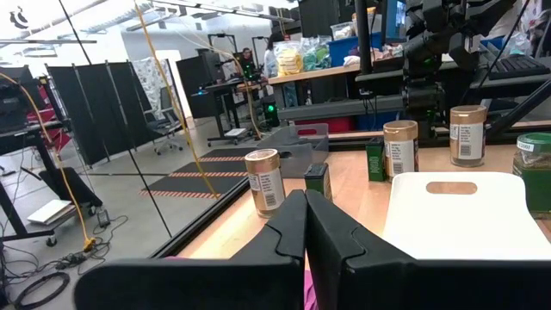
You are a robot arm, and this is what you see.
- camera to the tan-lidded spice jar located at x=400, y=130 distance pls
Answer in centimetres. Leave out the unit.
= 48.6
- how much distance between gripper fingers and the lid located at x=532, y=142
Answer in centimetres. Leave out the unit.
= 38.2
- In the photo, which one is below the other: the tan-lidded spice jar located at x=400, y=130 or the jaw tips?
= the jaw tips
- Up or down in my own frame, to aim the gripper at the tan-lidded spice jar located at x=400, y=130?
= down
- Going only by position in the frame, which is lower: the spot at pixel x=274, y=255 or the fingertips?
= the spot at pixel x=274, y=255
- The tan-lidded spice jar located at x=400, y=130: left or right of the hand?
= right
